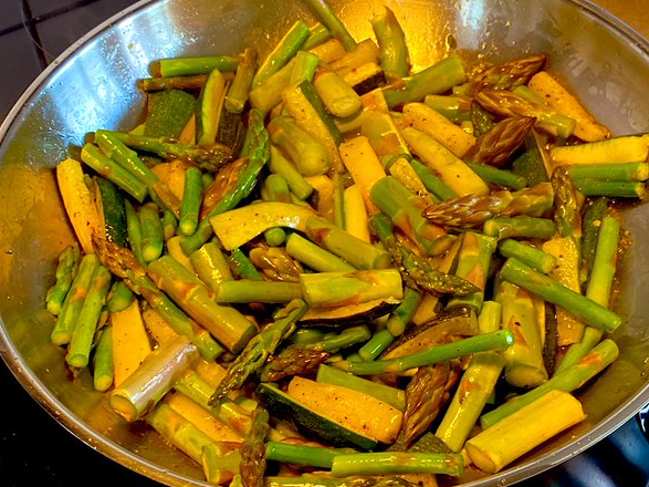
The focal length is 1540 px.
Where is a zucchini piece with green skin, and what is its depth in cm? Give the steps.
Pixel: (334, 413)
Edge pixels: (258, 391), (398, 433)
Span in pixels = √((398 − 258)² + (433 − 391)²) = 146 px
True span ≈ 5.7 cm
Distance = focal length × true span / span in pixels = 1540 × 5.7 / 146 = 60.1 cm
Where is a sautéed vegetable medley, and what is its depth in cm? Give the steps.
Pixel: (344, 259)
Edge pixels: (51, 275), (619, 242)
Span in pixels = √((619 − 51)² + (275 − 242)²) = 569 px
True span ≈ 24.0 cm
Distance = focal length × true span / span in pixels = 1540 × 24.0 / 569 = 65.0 cm
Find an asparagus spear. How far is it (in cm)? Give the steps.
Pixel: (431, 354)
Edge pixels: (341, 368), (512, 339)
Span in pixels = √((512 − 341)² + (368 − 339)²) = 173 px
True span ≈ 6.7 cm
Distance = focal length × true span / span in pixels = 1540 × 6.7 / 173 = 59.6 cm
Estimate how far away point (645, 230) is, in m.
0.66
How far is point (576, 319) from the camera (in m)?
0.63
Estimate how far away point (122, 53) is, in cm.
73.8
